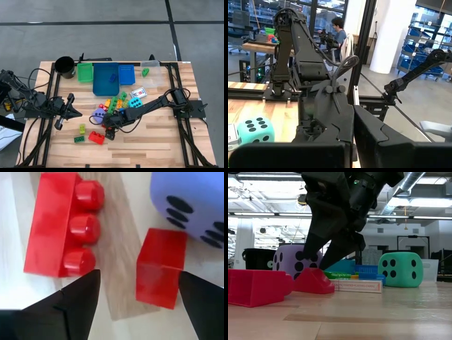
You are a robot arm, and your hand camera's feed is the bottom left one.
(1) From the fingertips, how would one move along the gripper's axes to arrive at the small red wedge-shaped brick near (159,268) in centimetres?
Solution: 1.3 cm right; 0.3 cm up; 0.6 cm forward
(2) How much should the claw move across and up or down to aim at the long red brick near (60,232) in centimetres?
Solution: 6.6 cm left; 1.8 cm up
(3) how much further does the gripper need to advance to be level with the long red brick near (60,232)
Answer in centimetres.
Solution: approximately 4.4 cm
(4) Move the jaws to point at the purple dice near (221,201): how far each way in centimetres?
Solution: 3.2 cm right; 4.9 cm up
